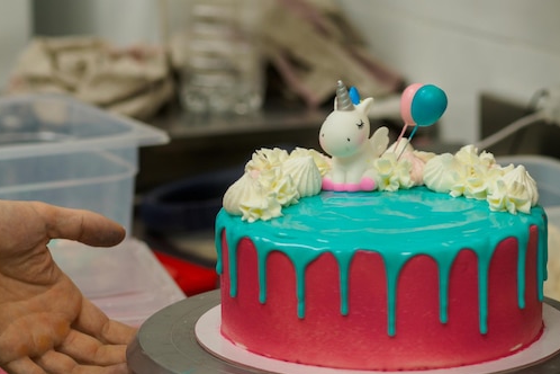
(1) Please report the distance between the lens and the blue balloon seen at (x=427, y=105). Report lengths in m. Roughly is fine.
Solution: That's 1.17 m.
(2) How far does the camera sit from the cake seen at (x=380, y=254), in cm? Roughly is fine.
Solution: About 109 cm from the camera.
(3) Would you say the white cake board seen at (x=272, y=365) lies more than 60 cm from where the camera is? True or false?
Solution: True.
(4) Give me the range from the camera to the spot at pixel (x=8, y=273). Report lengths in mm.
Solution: Estimated at 1254 mm.
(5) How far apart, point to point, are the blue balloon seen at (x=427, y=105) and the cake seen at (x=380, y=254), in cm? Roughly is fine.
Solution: I'd say 13 cm.
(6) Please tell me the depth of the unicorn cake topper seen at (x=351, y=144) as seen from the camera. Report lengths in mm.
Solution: Roughly 1185 mm.
